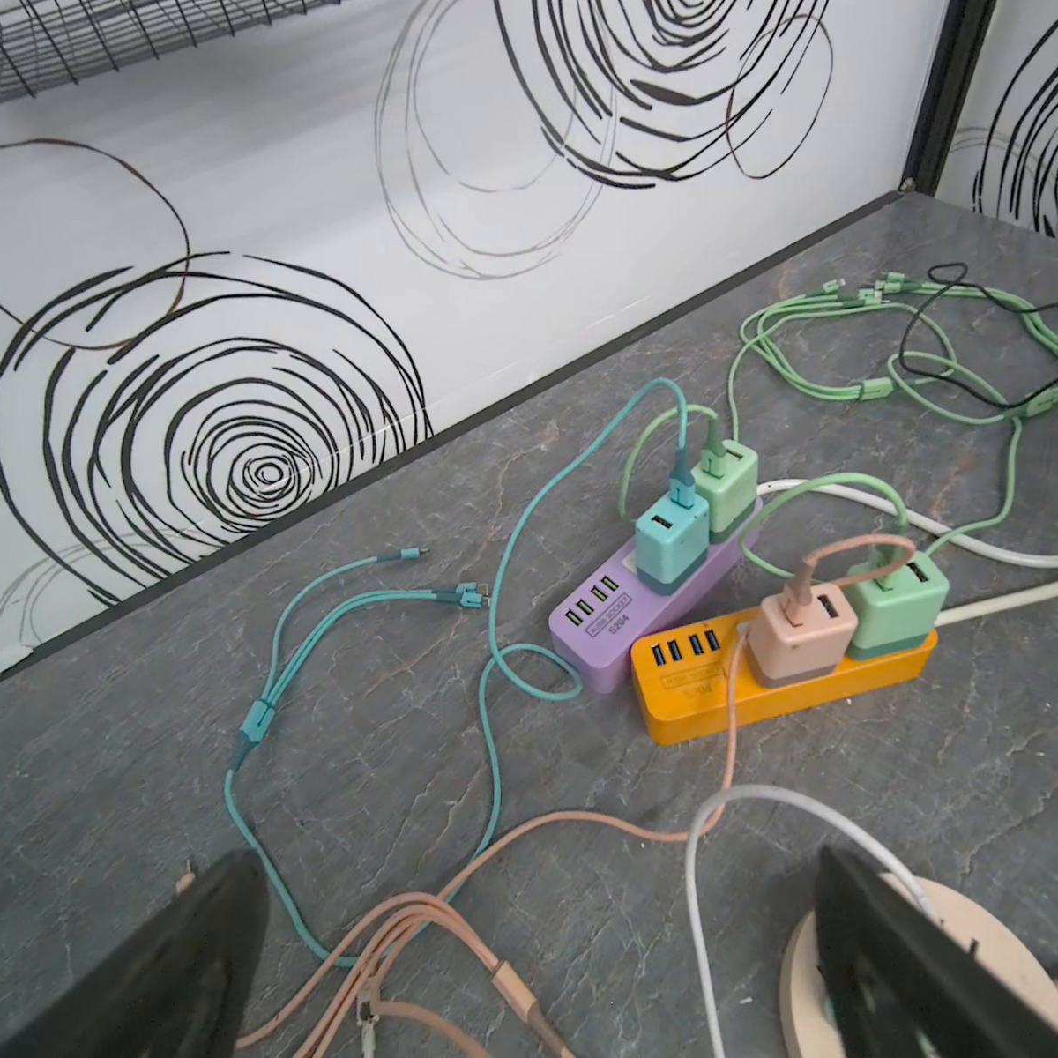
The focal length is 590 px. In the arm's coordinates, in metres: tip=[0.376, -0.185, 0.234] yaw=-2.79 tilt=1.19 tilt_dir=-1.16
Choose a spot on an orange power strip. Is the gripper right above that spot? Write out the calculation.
Orange power strip: at (683, 655)
Where the gripper would land: (613, 1013)
Error right in the picture ≈ 0.055 m
Error up in the picture ≈ 0.147 m
Picture right, in the arm's axes = (cos(yaw), sin(yaw)) = (cos(-2.79), sin(-2.79)) = (-0.939, -0.344)
Picture up, in the arm's axes = (-sin(yaw), cos(yaw)) = (0.344, -0.939)
Move = error right * picture right + error up * picture up = 0.055 * (-0.939, -0.344) + 0.147 * (0.344, -0.939) = (-0.001, -0.157) m
Target = tip + move = (0.376, -0.185) + (-0.001, -0.157) = (0.375, -0.342) m
Distance to move = sqrt((-0.001)^2 + (-0.157)^2) = 0.157 m
Lined up (within 0.02 m)? 0.157 >= 0.02, so no
